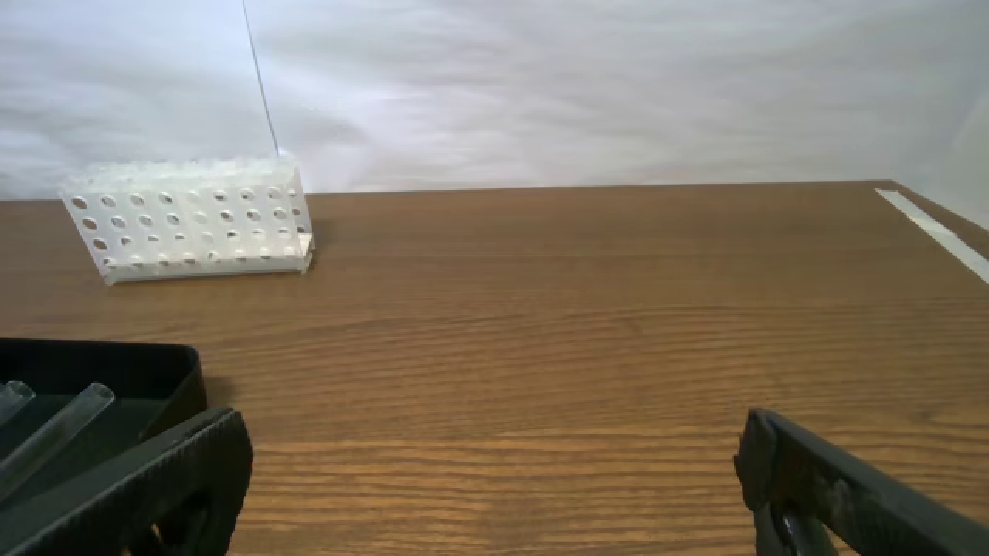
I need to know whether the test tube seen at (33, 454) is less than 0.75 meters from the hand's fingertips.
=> yes
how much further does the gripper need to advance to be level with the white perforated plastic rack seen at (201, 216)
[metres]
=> I'd say 0.303 meters.
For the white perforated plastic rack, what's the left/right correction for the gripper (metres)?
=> Should be 0.269 meters to the left.
